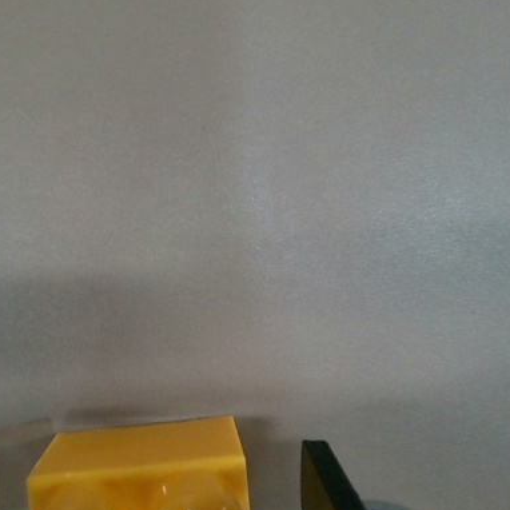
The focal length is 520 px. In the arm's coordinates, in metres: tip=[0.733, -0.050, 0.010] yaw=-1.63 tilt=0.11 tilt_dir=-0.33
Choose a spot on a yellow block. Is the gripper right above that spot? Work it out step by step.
Yellow block: at (147, 497)
Going straight down, the gripper lands at: (150, 452)
Offset right in the picture ≈ -0.001 m
Offset up in the picture ≈ -0.008 m
Picture right, in the arm's axes = (cos(yaw), sin(yaw)) = (cos(-1.63), sin(-1.63)) = (-0.059, -0.998)
Picture up, in the arm's axes = (-sin(yaw), cos(yaw)) = (0.998, -0.059)
Move = offset right × picture right + offset up × picture up = -0.001 × (-0.059, -0.998) + (-0.008) × (0.998, -0.059) = (-0.008, 0.001) m
Goal = tip + move = (0.733, -0.050) + (-0.008, 0.001) = (0.725, -0.049) m
Length of the move = √((-0.008)² + 0.001²) = 0.008 m
Lined up (within 0.02 m)? 0.008 < 0.02, so yes
